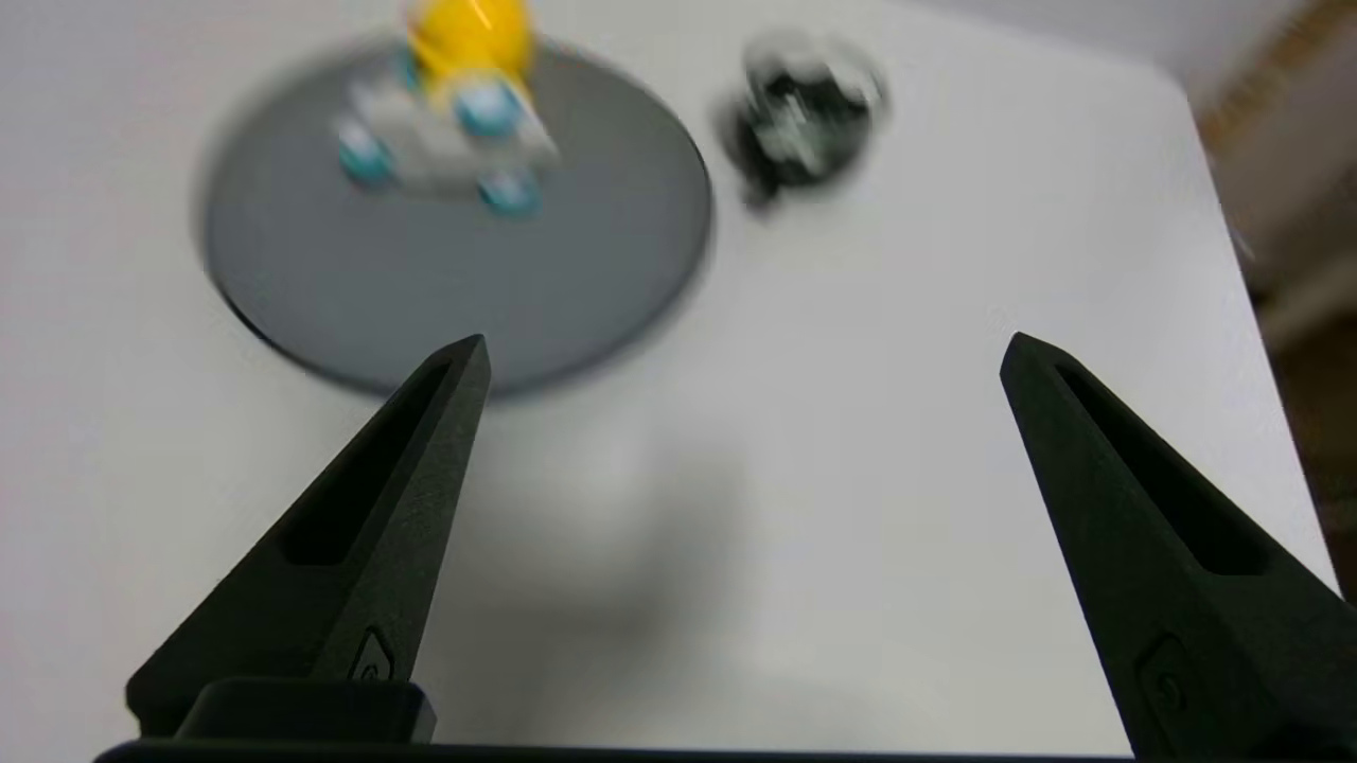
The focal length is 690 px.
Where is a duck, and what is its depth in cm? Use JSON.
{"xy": [477, 38], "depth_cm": 32.7}
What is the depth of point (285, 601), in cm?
7.3
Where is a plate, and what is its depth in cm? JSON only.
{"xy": [424, 276], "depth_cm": 29.4}
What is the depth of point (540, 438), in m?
0.273
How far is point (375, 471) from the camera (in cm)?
9.5
